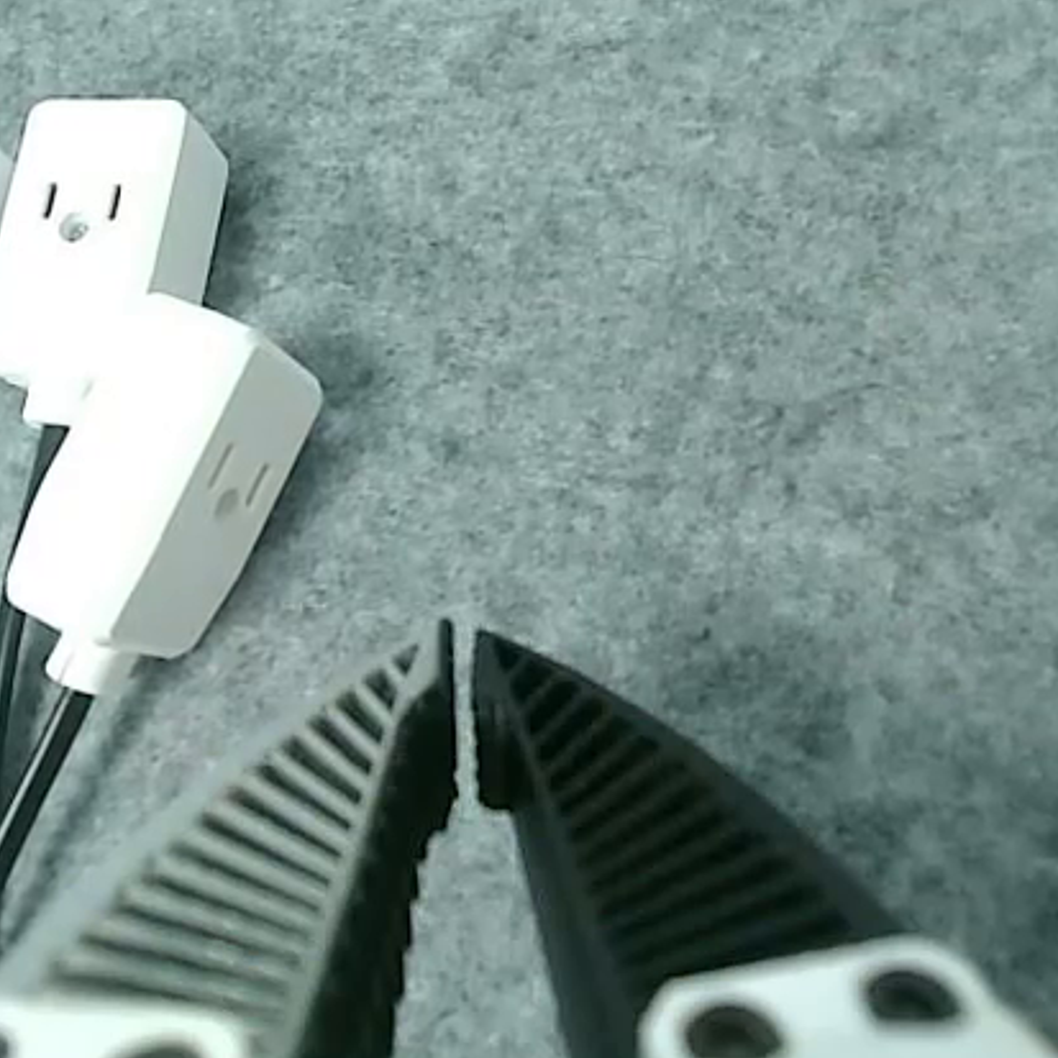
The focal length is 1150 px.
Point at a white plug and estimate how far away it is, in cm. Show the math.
Location: (165, 482)
Opposite edges: (66, 685), (237, 324)
Size in pixels = √((237 − 66)² + (685 − 324)²) = 399 px
Actual size ≈ 5.7 cm
Depth = focal length × actual size / size in pixels = 1150 × 5.7 / 399 = 16.4 cm
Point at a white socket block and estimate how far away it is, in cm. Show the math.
Location: (113, 208)
Opposite edges: (65, 423), (137, 100)
Size in pixels = √((137 − 65)² + (423 − 100)²) = 331 px
Actual size ≈ 5.6 cm
Depth = focal length × actual size / size in pixels = 1150 × 5.6 / 331 = 19.5 cm
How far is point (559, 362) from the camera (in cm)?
18.9
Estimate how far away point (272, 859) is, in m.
0.091
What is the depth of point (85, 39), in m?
0.231
